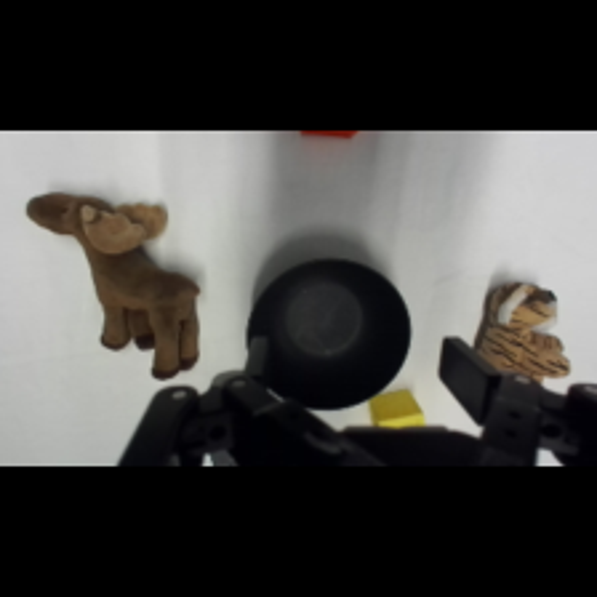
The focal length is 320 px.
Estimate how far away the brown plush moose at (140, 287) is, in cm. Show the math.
Physical size: about 21.6 cm
Edges: (87, 195), (186, 368)
Size in pixels = sqrt((186 - 87)^2 + (368 - 195)^2) = 199 px
Distance from the camera = focal length * physical size / size in pixels = 320 * 21.6 / 199 = 34.7 cm
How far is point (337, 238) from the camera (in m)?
0.376
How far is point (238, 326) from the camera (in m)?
0.406
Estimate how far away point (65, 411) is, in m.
0.438
